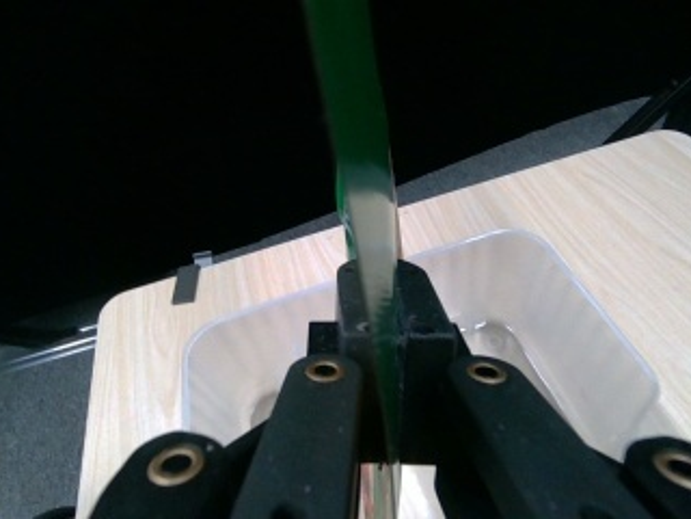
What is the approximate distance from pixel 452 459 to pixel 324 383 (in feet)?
0.08

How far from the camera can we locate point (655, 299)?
1.196 ft

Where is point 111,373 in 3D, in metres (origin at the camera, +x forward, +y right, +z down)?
(0.386, -0.197, 0.095)

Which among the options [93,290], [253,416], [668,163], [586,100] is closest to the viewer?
[253,416]

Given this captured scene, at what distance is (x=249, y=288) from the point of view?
1.402 feet

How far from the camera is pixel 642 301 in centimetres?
36.5

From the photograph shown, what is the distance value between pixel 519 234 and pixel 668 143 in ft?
0.94

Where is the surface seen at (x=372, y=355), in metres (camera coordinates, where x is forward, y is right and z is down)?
(0.077, 0.004, 0.016)

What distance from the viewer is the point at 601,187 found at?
45.1cm

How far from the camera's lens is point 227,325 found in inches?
11.53

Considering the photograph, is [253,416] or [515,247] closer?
[515,247]

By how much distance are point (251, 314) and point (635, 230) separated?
13.22 inches

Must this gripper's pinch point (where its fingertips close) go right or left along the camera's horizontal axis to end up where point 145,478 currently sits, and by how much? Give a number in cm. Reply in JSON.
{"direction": "left", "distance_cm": 2.8}

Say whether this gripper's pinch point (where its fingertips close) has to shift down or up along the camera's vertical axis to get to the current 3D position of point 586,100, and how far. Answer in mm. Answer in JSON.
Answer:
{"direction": "up", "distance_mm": 396}

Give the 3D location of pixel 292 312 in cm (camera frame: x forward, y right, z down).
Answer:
(30.3, -3.4, 3.4)

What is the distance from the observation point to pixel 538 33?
3.215 feet

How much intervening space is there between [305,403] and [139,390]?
14.10 inches

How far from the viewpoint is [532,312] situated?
331 millimetres

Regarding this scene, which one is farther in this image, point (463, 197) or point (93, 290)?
point (93, 290)

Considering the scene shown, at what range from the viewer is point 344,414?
0.202ft

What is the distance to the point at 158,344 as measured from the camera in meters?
0.40

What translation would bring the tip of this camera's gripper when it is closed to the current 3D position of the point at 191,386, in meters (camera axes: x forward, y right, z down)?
(0.153, -0.093, 0.066)

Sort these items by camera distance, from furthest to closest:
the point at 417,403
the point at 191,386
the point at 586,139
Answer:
the point at 586,139 > the point at 191,386 > the point at 417,403

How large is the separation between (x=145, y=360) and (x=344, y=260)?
7.59 inches

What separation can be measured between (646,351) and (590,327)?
4.06 inches

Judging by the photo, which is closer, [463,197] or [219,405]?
[219,405]

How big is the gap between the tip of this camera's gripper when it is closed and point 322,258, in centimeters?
32.9
